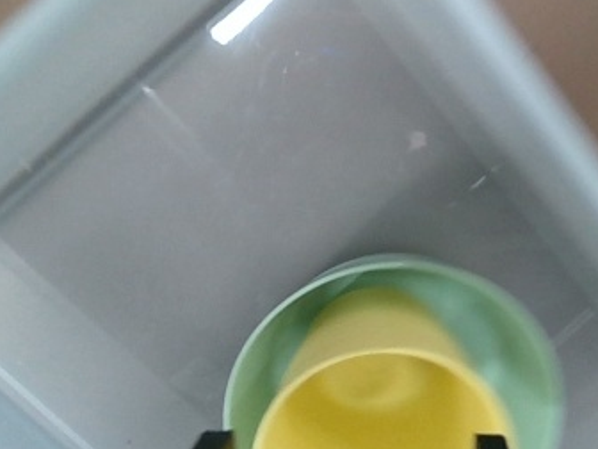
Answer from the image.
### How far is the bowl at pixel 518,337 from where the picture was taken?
27.0 centimeters.

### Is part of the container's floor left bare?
Yes, much of the container's floor is bare.

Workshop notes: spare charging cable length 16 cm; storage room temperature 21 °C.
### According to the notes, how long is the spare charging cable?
The spare charging cable is 16 cm long.

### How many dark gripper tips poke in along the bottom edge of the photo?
Two tips

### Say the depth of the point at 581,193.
26.4 centimeters, roughly.

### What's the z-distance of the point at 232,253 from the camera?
Estimated at 28.1 centimeters.

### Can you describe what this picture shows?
A yellow cup sits in a green bowl inside a grey plastic bin, seen from above.

